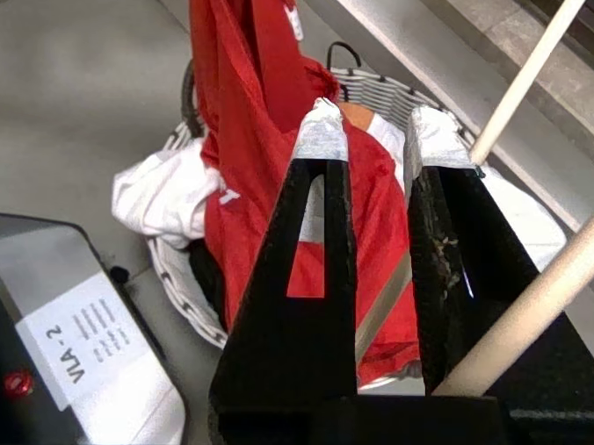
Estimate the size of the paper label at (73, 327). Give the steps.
True size ≈ 10.1 cm
Endpoints: (56, 298), (106, 381)
Apparent size = √((106 - 56)² + (381 - 298)²) = 97 px
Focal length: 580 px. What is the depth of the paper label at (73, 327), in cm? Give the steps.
Depth = focal length · true size / apparent size = 580 · 10.1 / 97 = 60.4 cm
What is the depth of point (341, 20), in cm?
110.3
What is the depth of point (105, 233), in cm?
87.5
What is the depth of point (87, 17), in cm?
105.6
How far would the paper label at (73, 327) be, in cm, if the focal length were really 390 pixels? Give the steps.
Depth = focal length · true size / apparent size = 390 · 10.1 / 97 = 40.6 cm
